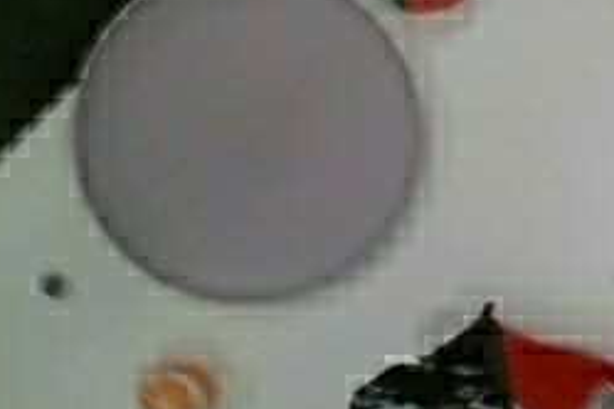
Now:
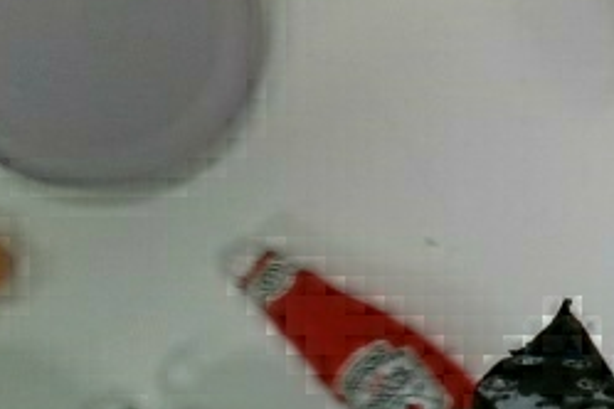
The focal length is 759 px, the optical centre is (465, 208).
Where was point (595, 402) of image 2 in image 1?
on the gripper
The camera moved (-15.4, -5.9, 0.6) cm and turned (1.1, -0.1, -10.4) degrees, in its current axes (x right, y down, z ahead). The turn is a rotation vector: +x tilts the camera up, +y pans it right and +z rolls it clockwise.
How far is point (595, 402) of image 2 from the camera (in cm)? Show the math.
Same point in image 1: it moves with the camera, so can't triangulate
Estimated depth ~ 11.7 cm
